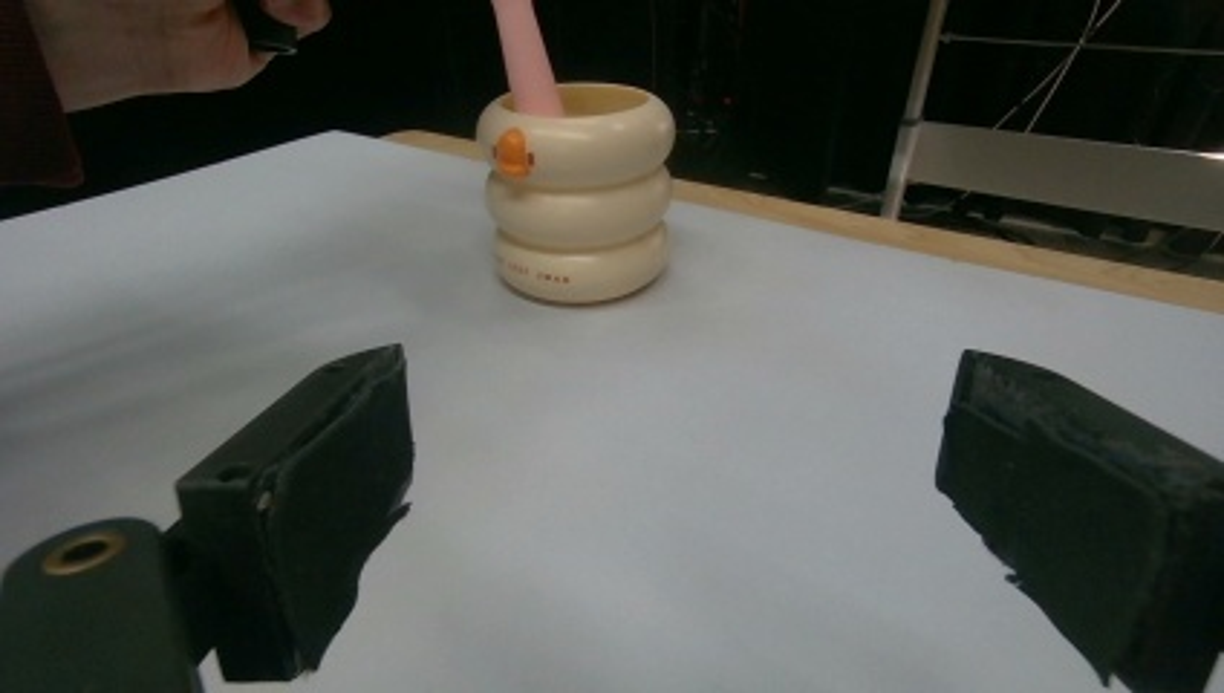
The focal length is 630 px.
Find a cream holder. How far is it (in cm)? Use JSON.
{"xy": [578, 180], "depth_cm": 30.0}
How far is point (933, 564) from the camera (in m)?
0.20
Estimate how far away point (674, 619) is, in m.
0.19
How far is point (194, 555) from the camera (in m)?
0.06
